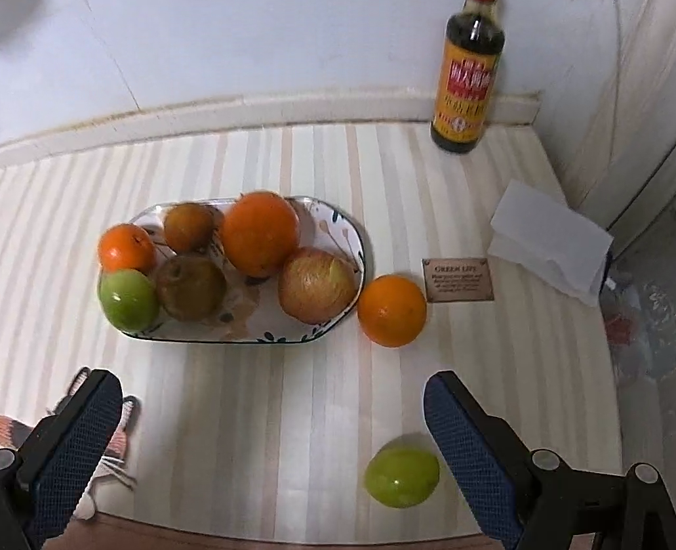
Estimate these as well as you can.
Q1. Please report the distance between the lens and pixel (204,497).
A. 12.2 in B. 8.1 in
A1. A.

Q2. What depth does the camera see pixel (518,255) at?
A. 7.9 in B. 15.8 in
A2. B.

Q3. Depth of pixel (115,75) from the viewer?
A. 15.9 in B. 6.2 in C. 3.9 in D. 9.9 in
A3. A.

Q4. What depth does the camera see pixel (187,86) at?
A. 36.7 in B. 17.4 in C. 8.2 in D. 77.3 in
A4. B.

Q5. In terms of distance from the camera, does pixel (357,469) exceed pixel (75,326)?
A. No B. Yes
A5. A.

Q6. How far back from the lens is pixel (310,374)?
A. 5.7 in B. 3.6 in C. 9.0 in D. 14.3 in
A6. D.

